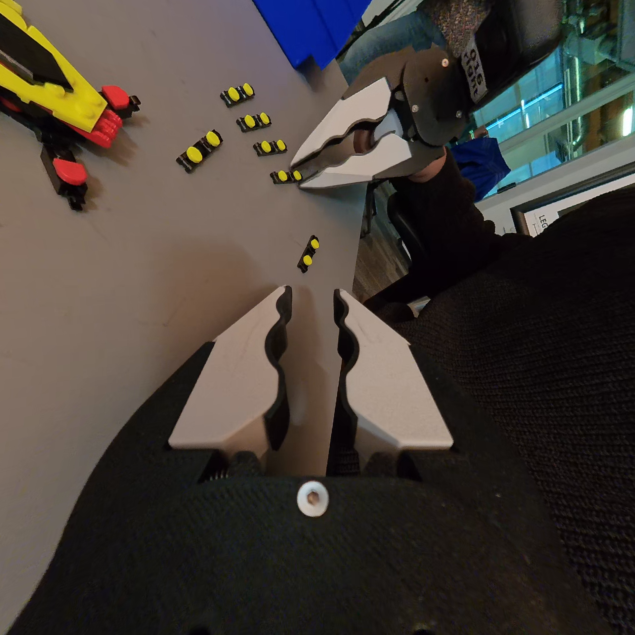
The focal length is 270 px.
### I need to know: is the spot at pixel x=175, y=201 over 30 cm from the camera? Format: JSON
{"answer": false}

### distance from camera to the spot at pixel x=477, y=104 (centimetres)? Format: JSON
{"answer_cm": 22.6}

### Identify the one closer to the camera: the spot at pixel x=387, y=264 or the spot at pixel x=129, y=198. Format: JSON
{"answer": "spot at pixel x=129, y=198"}

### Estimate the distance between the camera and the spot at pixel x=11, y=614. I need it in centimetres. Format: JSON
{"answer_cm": 6.9}

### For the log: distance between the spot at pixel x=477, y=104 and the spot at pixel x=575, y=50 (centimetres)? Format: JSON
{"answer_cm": 594.4}

